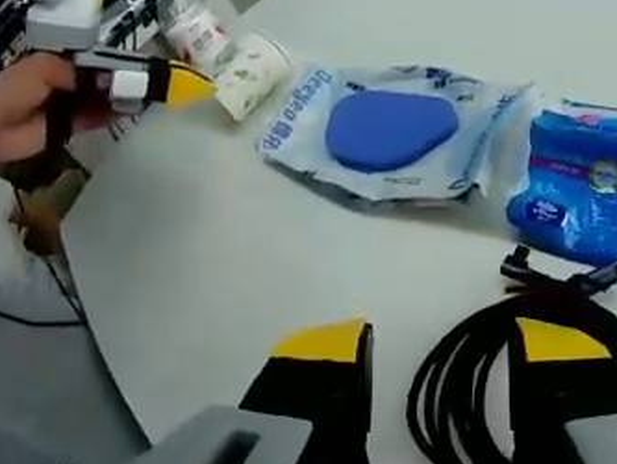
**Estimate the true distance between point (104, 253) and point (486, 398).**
41.7 cm

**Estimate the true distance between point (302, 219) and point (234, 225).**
6.8 cm

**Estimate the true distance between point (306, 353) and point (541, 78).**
25.5 cm

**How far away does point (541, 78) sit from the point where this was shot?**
22.8 cm

